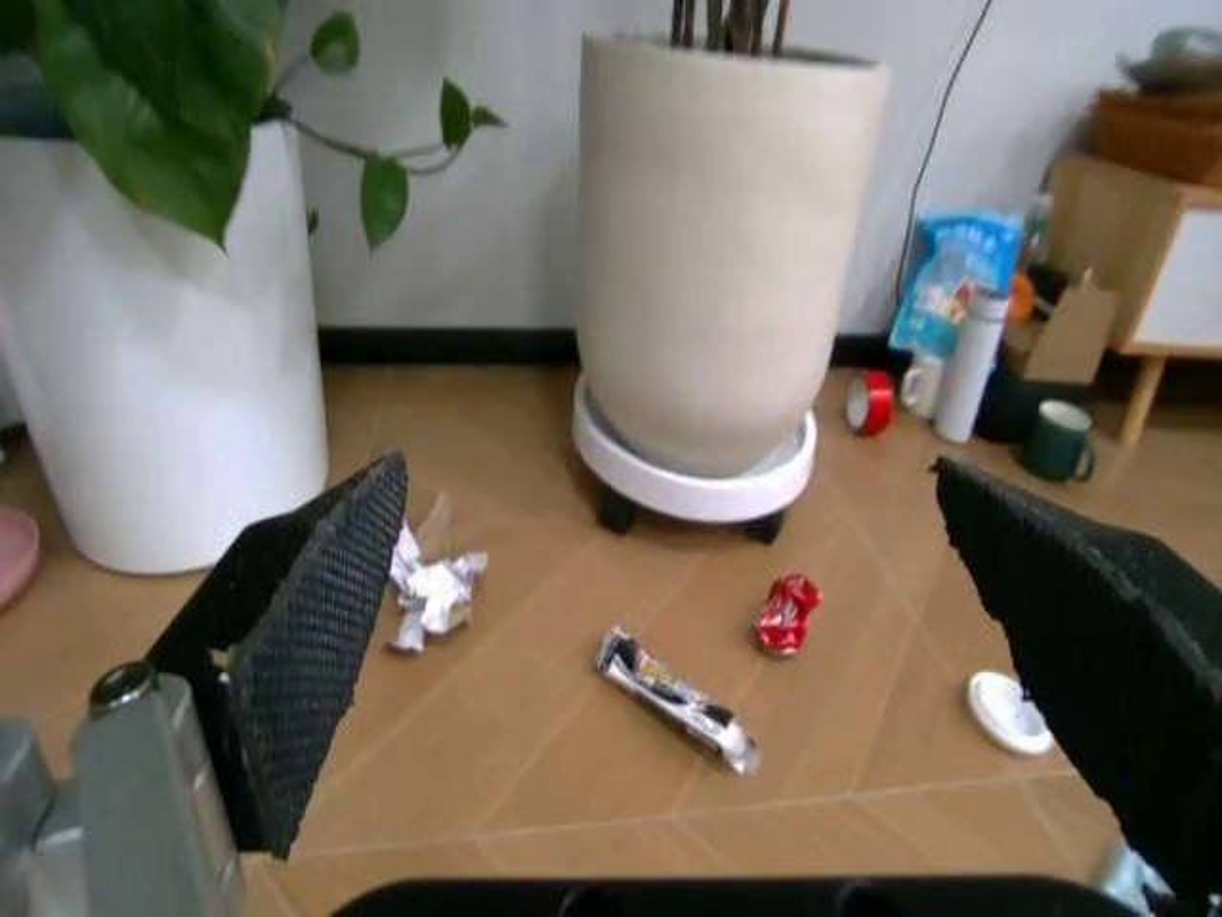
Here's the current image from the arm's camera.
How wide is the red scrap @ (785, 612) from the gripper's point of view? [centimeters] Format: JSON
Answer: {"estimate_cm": 5.8}
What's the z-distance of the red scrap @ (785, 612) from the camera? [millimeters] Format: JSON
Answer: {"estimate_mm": 788}
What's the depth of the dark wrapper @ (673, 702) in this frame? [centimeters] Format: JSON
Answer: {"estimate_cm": 69.1}
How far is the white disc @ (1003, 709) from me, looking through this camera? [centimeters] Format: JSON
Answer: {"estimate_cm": 74.4}
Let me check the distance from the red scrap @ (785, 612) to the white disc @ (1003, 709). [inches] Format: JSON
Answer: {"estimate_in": 10.6}
